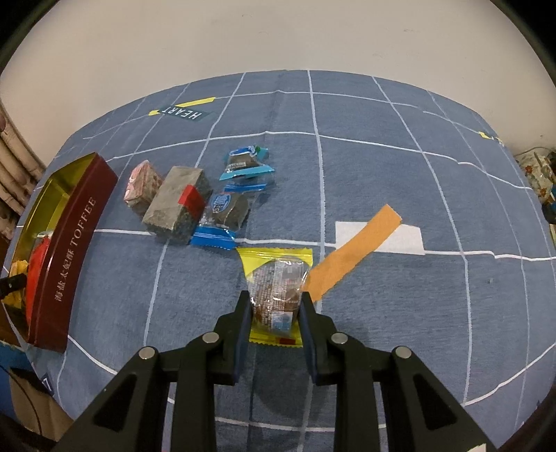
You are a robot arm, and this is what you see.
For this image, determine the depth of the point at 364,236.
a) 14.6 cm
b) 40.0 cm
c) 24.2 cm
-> a
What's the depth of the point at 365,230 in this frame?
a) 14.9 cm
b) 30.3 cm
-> a
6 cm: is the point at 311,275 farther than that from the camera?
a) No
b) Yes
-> b
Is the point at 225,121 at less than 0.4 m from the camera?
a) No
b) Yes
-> b
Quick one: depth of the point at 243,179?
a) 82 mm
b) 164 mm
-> b
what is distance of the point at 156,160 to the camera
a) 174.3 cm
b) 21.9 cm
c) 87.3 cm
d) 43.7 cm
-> b
